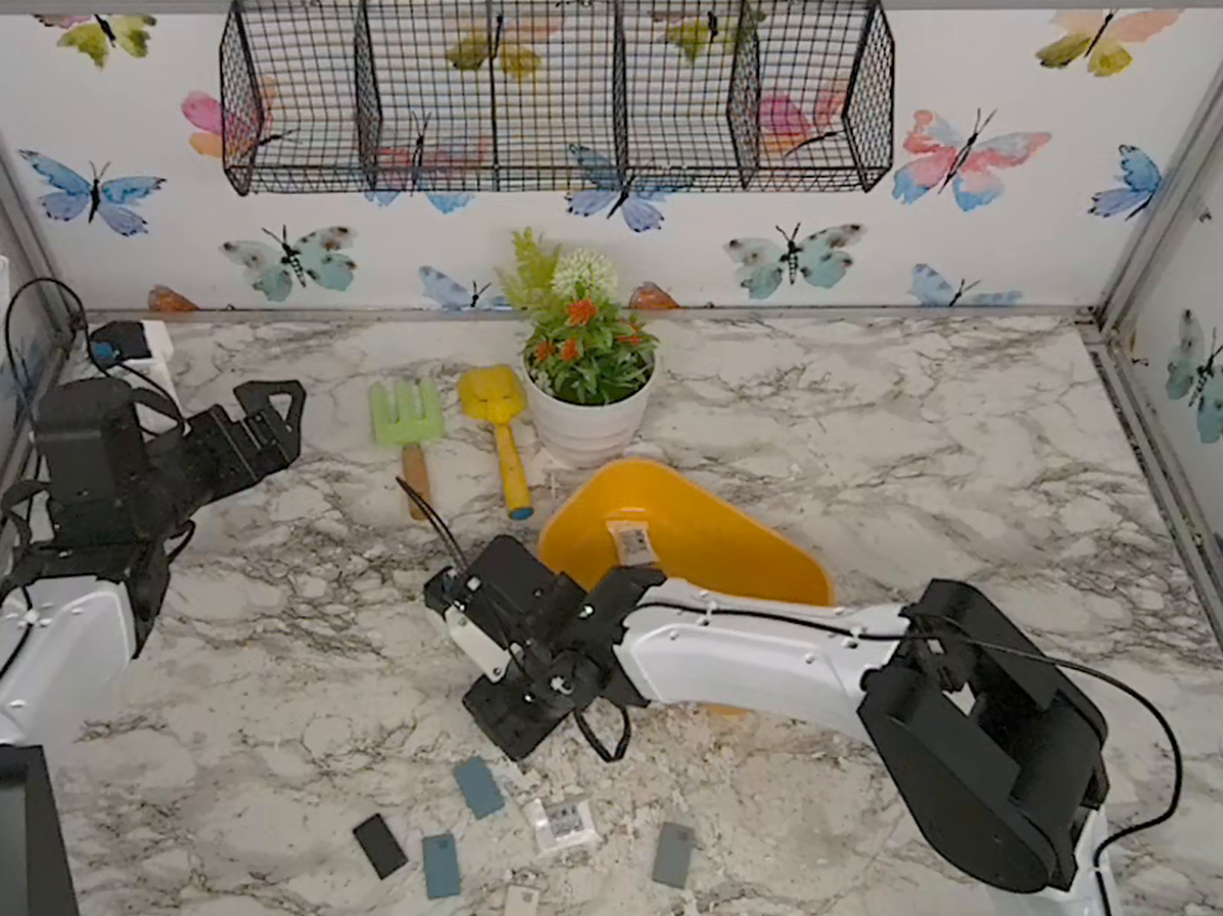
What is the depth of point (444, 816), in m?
0.884
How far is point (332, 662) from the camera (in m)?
0.969
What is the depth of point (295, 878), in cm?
85.5
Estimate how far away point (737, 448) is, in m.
1.122
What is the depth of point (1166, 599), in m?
1.008
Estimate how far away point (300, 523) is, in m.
1.062
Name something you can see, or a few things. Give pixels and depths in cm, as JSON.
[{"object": "dark grey eraser", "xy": [378, 844], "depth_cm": 86.8}, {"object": "yellow toy shovel", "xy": [495, 394], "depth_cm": 113.6}, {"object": "green garden fork wooden handle", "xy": [401, 422], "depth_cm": 113.7}, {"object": "white pot artificial plant", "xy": [588, 361], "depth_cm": 98.6}]
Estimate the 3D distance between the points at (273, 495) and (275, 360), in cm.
18.5
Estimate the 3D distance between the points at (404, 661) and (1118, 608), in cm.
64.6
